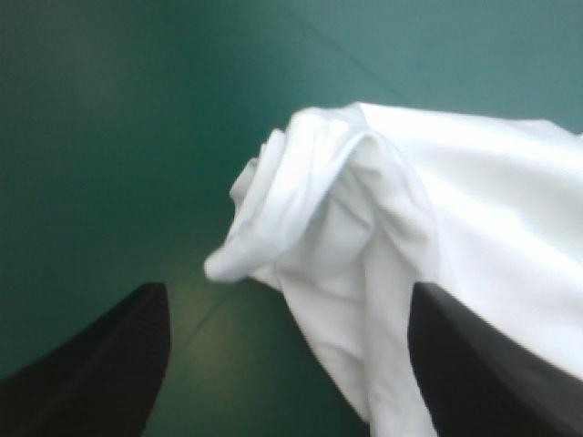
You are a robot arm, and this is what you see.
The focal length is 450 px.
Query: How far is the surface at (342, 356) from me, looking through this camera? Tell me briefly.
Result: The surface at (342, 356) is at a depth of 192 millimetres.
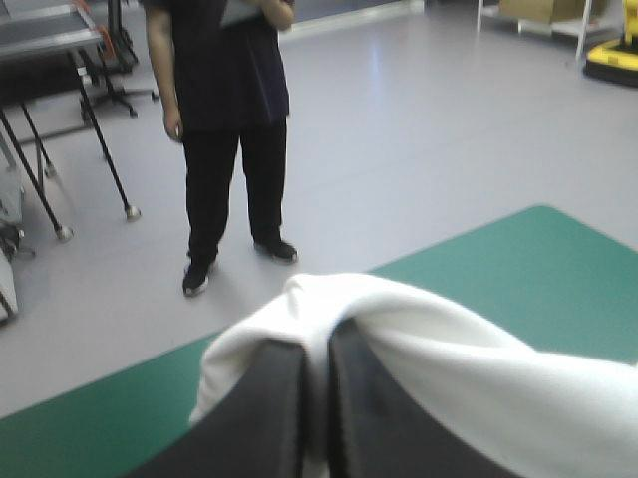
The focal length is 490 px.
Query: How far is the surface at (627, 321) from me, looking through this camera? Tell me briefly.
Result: The surface at (627, 321) is at a depth of 764 millimetres.
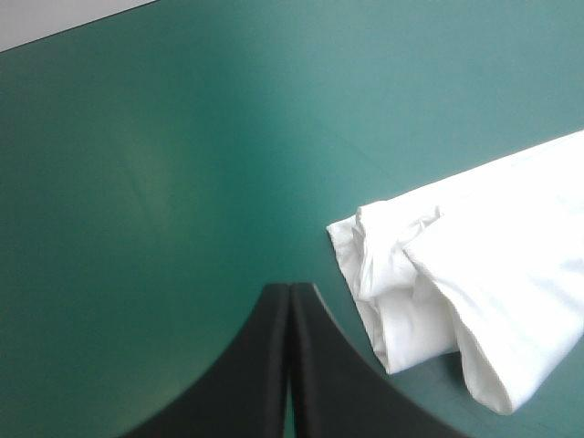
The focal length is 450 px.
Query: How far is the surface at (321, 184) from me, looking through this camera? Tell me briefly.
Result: The surface at (321, 184) is at a depth of 411 millimetres.
